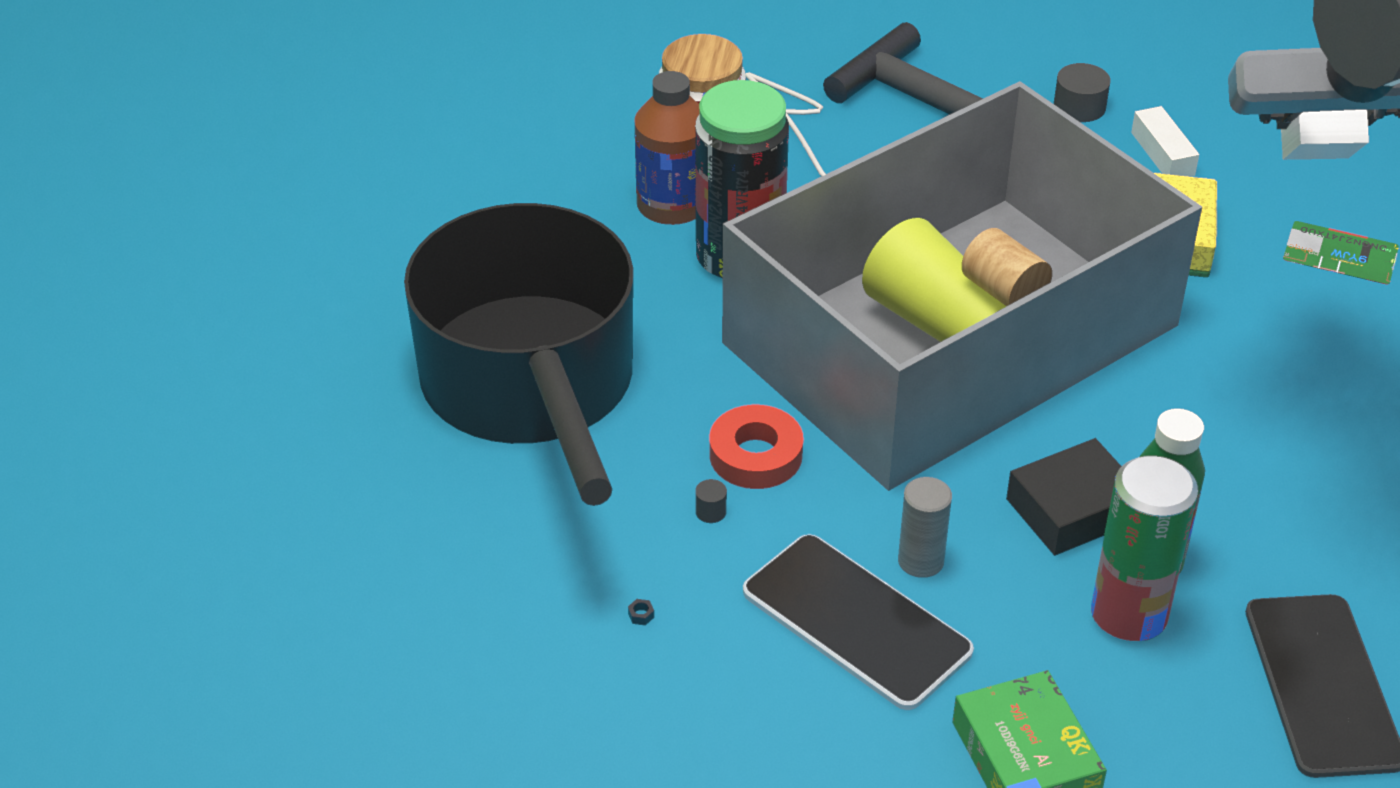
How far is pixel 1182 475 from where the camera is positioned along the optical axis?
140.6 centimetres

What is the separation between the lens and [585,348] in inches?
61.77

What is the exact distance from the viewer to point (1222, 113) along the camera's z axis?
6.272 ft

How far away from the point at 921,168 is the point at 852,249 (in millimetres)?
84

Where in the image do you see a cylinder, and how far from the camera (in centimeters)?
(710, 501), 154.2 centimeters

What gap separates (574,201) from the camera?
1822 millimetres

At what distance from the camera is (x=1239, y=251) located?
1.776m

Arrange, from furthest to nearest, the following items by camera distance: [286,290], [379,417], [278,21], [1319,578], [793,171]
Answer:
[278,21] → [793,171] → [286,290] → [379,417] → [1319,578]

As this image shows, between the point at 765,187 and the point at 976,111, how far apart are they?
7.28 inches

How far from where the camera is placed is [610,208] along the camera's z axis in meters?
1.815

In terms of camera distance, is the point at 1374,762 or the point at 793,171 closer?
the point at 1374,762

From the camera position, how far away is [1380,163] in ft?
6.103

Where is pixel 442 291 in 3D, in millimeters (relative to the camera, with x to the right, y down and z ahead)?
(-200, -79, 1682)

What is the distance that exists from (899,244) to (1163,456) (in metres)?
0.313

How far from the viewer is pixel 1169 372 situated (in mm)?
1672

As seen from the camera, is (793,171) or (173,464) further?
(793,171)

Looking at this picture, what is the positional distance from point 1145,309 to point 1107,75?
32.0cm

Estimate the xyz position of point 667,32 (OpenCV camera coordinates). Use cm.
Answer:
(-3.0, -33.4, 200.1)
